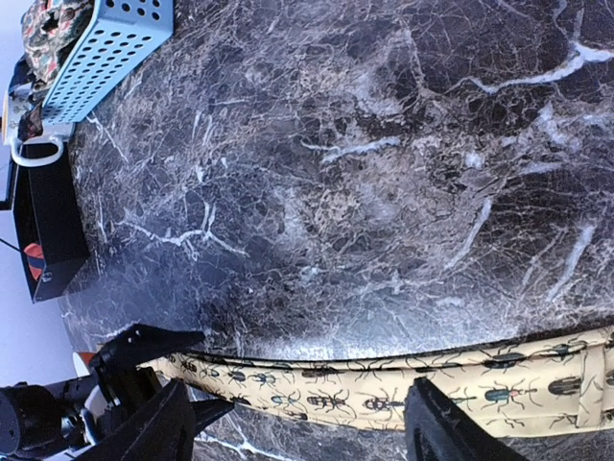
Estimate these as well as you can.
Would the fabric at (540, 388) remain out ahead of the end effector after it moves 1.1in forward? Write 1 for yes and 0 for no.
0
Lateral offset direction of the basket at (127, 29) relative to the TCP: left or right? Answer in a sentence.
In this image, the basket sits on the gripper's left.
Project the fingertip-to-basket vector onto the approach axis: how long is it? Answer in a sentence.
In the pointing direction, the distance still to close between the jaws and the basket is 7.9in.
Side offset from my fingertips to the fabric at (540, 388)? Answer in a sentence.
With respect to the gripper tips, the lateral displacement of the fabric at (540, 388) is 4.8in to the right.
